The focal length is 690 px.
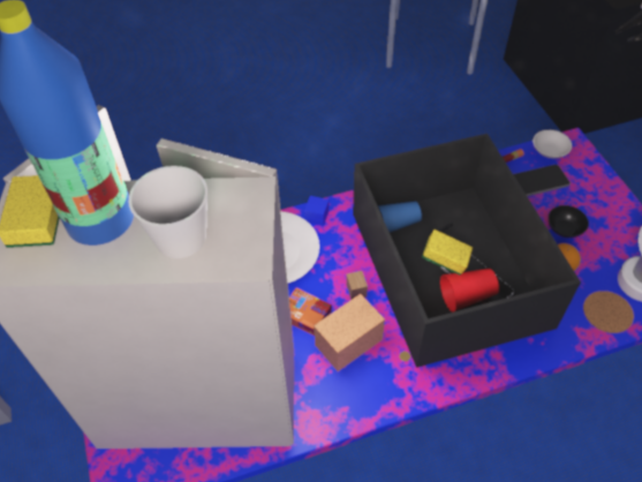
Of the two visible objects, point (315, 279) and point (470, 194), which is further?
point (470, 194)

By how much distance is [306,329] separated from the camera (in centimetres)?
138.2

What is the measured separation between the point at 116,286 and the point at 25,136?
20.9 cm

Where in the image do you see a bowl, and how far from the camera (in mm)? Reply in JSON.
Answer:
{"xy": [567, 221], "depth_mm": 1546}

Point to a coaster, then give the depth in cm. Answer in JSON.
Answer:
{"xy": [607, 311], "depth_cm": 140.6}

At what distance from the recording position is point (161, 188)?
0.836 m

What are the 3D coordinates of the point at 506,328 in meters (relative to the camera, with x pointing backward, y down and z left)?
(-1.316, 0.165, -0.353)

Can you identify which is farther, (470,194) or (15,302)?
(470,194)

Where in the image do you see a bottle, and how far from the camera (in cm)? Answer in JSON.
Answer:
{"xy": [60, 128], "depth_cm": 70.1}

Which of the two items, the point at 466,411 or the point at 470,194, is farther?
the point at 466,411

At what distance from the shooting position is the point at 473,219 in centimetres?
155.5

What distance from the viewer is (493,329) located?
1.304 m

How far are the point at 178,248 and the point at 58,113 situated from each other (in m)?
0.212

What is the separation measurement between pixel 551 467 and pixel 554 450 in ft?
0.190

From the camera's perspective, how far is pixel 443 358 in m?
1.341

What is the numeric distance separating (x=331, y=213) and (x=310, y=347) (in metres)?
0.345

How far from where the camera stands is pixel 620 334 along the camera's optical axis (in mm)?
1379

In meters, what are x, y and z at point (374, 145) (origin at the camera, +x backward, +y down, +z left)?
(-2.957, -0.409, -0.228)

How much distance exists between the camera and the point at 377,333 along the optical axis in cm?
134.0

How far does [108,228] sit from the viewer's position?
0.840 metres
